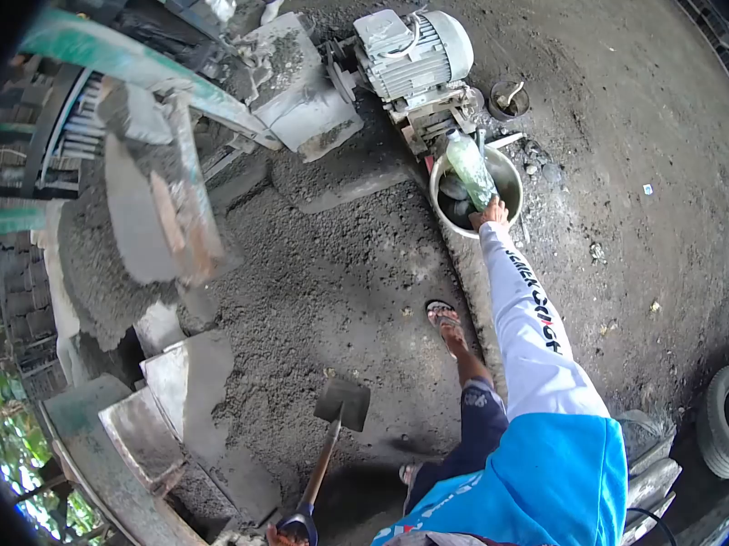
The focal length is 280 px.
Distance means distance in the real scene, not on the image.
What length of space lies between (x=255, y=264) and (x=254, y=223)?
0.684 ft

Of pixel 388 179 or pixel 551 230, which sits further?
pixel 388 179

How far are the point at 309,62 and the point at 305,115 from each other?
0.711 feet

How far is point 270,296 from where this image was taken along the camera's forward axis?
1.331m

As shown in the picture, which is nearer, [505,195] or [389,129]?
[505,195]

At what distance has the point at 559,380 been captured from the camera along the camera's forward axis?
0.211m

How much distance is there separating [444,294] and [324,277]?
1.750 ft

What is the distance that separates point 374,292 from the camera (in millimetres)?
1223

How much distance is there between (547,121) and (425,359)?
1.153 meters

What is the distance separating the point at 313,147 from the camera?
1029 mm

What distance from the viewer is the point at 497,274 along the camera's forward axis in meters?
0.462

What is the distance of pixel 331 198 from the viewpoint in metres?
1.137

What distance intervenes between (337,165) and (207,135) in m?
0.533

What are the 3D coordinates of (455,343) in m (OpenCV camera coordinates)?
(0.345, 0.271, 1.006)

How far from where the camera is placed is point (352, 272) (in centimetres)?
123.9

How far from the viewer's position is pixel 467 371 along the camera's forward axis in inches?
32.25

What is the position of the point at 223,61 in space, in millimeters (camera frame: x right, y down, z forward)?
(-537, -779, 720)

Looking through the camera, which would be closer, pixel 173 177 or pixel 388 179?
pixel 173 177

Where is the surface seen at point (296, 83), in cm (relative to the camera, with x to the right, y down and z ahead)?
(-21.8, -58.2, 70.4)

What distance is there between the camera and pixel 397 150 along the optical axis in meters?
1.024

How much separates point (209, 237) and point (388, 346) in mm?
947

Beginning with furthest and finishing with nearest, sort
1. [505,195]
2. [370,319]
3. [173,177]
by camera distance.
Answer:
1. [370,319]
2. [505,195]
3. [173,177]

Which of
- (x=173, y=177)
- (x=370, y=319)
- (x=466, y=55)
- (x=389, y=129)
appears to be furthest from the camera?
(x=370, y=319)
